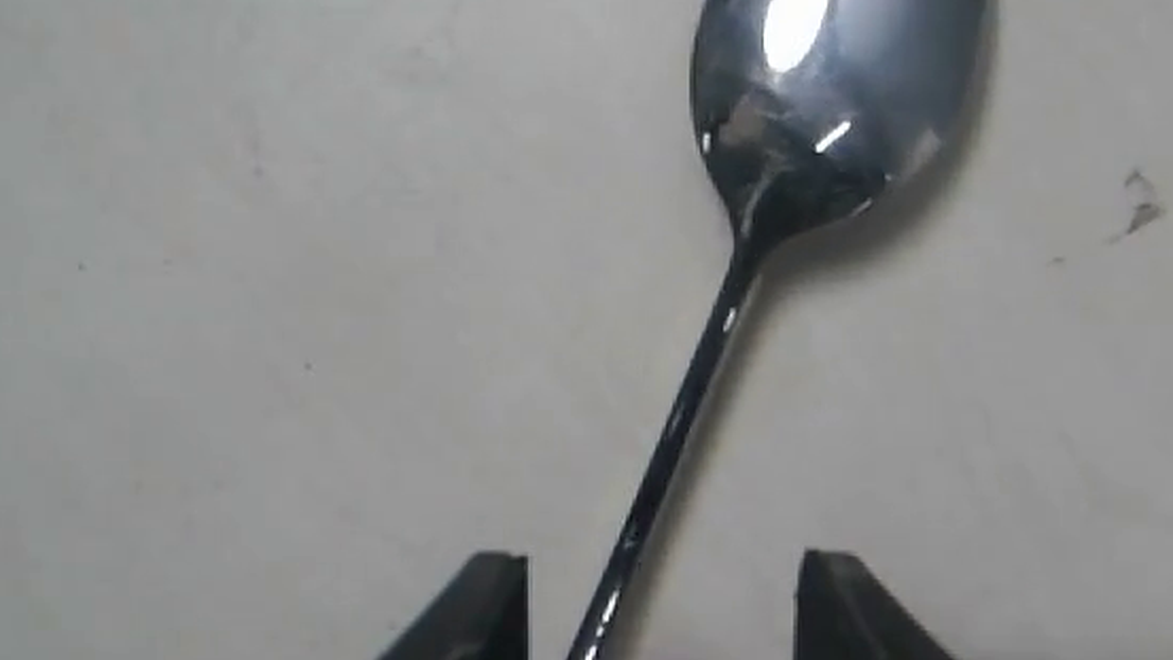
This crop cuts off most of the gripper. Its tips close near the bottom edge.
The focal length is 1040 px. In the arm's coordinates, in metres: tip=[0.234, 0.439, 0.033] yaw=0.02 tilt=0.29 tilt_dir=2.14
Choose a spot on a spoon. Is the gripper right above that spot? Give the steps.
Spoon: pixel (843, 41)
Spot straight below the gripper: (707, 517)
Gap right in the picture ≈ 0.018 m
Gap up in the picture ≈ 0.073 m
Picture right, in the arm's axes = (cos(yaw), sin(yaw)) = (cos(0.02), sin(0.02)) = (1.000, 0.020)
Picture up, in the arm's axes = (-sin(yaw), cos(yaw)) = (-0.020, 1.000)
Move = gap right × picture right + gap up × picture up = 0.018 × (1.000, 0.020) + 0.073 × (-0.020, 1.000) = (0.017, 0.073) m
Target = tip + move = (0.234, 0.439) + (0.017, 0.073) = (0.251, 0.512) m
Length of the move = √(0.017² + 0.073²) = 0.075 m
Lined up (within 0.02 m)? 0.075 ≥ 0.02, so no
